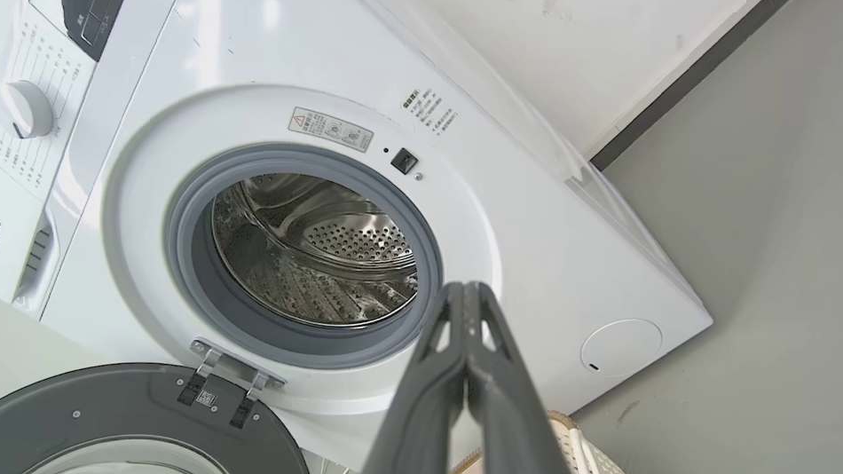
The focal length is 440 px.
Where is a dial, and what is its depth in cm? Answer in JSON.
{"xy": [26, 105], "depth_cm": 41.4}
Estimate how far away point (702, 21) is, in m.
0.901
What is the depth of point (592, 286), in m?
0.548
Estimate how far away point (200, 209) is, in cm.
50.4
